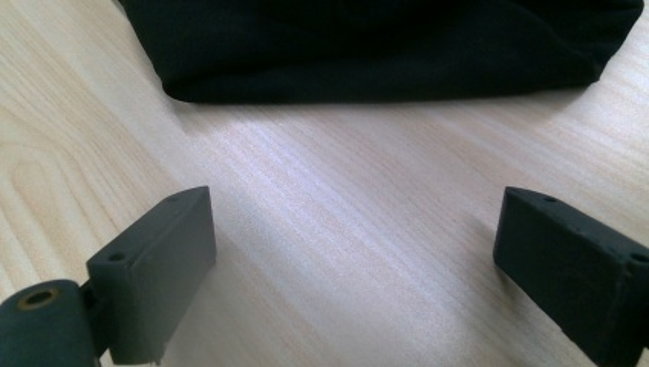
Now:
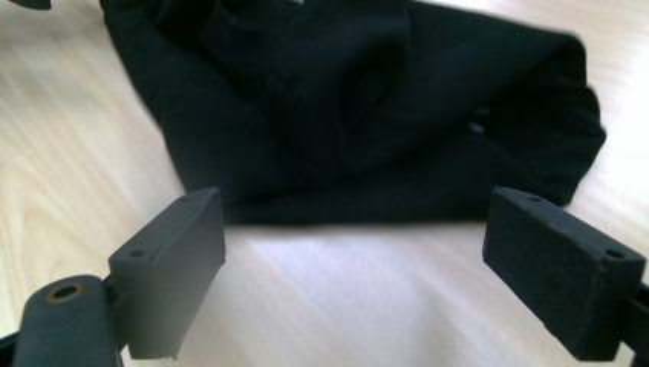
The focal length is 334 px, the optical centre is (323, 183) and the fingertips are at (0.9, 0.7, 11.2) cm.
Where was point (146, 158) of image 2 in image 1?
[105, 38]
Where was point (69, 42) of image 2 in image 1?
out of view
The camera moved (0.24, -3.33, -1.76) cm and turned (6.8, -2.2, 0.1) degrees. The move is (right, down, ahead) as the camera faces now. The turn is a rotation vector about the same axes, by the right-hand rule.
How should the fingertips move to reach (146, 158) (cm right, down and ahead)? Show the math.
In image 1: (105, 38)
Lens distortion: small
Corrected for the turn = (105, 38) rotated by (-6.8, 2.2, -0.1) degrees = (131, 86)
Parallax in y = 86 - 158 = -72 px
Pixels from centre = 86 - 183 = -97 px
Depth = (focal length * move down - pixels from centre * move ahead) / parallax = (334 * (-3.33) - (-97) * (-1.76)) / (-72) = (-1112.22 - 170.72) / (-72) = -1282.94 / (-72) = 17.8 cm
Right of the camera = (x - centre x) * depth / focal length = (146 - 323) * 17.8 / 334 = -9.4 cm
Down from the camera = (y - centre y) * depth / focal length = (158 - 183) * 17.8 / 334 = -1.3 cm
From the fingertips = (right, down, depth) - fingertips = (-9.4, -1.3, 17.8) - (0.9, 0.7, 11.2) = (-10.3, -2.0, 6.6) cm
Between the fingers? no
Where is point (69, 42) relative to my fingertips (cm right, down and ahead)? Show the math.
In image 1: out of view, so can't triangulate
Depth ~ 24.1 cm
Right of the camera ~ -18.6 cm
Down from the camera ~ -10.3 cm
From the fingertips = (right, down, depth) - fingertips = (-18.6, -10.3, 24.1) - (0.9, 0.7, 11.2) = (-19.5, -11.0, 12.9) cm
Between the fingers? no
